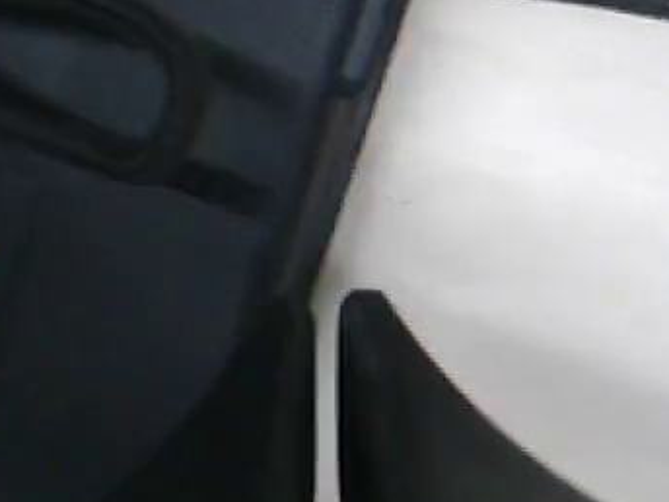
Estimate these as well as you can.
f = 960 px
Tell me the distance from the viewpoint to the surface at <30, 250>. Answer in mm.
222 millimeters
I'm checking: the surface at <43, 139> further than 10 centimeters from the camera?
Yes
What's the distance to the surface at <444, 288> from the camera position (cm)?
26.5 centimeters
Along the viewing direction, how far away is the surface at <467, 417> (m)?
0.088 meters
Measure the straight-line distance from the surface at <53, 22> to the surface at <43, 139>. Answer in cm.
2.8 centimeters
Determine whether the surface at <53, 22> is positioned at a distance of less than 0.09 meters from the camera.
No
